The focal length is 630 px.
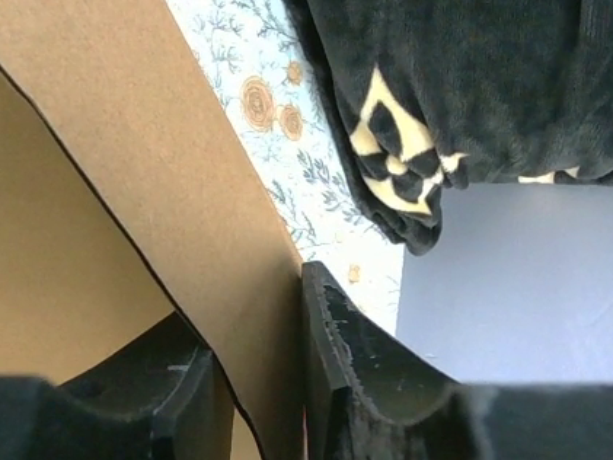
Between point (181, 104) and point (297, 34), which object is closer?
point (181, 104)

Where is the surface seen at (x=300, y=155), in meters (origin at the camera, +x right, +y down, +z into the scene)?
(-0.005, -0.057, 0.476)

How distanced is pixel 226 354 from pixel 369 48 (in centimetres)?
36.8

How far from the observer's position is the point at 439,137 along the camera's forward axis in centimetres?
46.6

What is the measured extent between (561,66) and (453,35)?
0.074 meters

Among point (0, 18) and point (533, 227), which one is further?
point (533, 227)

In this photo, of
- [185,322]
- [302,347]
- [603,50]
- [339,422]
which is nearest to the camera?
[339,422]

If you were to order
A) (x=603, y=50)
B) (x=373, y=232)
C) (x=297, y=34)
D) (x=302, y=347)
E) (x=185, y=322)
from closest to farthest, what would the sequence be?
(x=185, y=322)
(x=302, y=347)
(x=603, y=50)
(x=297, y=34)
(x=373, y=232)

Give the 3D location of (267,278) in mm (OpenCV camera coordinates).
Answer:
(-8, 9, 120)

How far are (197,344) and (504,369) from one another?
0.554 meters

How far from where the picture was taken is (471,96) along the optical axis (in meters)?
0.445

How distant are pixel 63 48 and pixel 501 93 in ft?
1.309

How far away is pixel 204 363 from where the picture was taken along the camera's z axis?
88mm

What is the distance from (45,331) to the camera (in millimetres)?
188

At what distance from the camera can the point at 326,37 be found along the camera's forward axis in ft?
1.483

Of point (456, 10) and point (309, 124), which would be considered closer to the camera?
point (456, 10)

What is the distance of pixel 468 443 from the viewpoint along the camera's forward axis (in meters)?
0.035

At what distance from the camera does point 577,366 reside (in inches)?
22.51

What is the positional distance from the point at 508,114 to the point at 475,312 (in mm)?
240

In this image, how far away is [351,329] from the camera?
0.100m

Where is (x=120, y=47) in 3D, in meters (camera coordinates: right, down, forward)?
(-0.029, -0.028, 0.094)

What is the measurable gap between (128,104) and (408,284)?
0.563 meters

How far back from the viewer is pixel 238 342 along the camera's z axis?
10.9 cm
